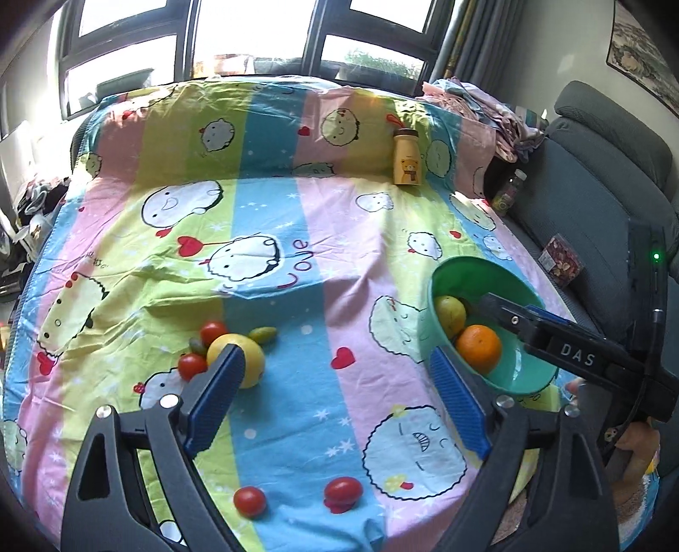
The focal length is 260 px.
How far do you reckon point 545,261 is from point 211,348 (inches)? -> 30.6 in
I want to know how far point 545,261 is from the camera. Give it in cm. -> 55.7 cm
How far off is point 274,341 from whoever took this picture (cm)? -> 28.1 cm
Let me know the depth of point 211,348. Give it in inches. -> 8.5 in
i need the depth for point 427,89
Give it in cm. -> 67.8 cm
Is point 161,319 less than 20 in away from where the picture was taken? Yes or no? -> Yes
